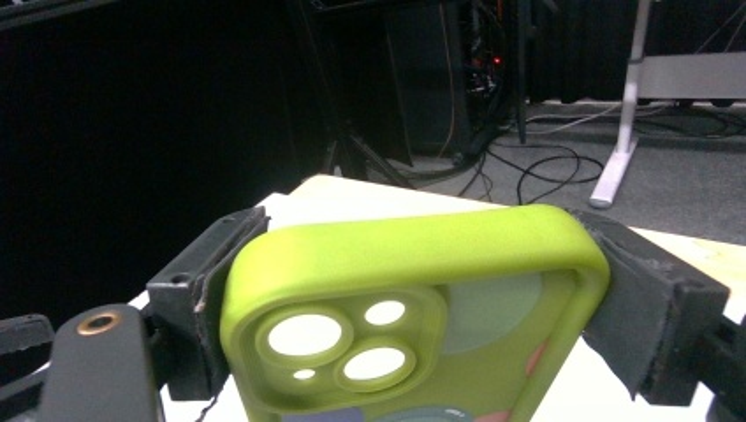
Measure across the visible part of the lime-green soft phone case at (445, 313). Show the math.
Real size ≈ 7.2 cm
Edge pixels: (222, 313), (592, 313)
Size in the image = 592 - 222 = 370 px
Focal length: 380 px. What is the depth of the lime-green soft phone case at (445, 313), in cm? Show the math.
Distance = focal length × real size / size in the image = 380 × 7.2 / 370 = 7.4 cm
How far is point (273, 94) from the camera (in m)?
1.370
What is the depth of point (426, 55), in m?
1.428
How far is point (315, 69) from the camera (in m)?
1.434
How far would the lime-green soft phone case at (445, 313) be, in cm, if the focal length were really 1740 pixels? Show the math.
Distance = focal length × real size / size in the image = 1740 × 7.2 / 370 = 33.9 cm
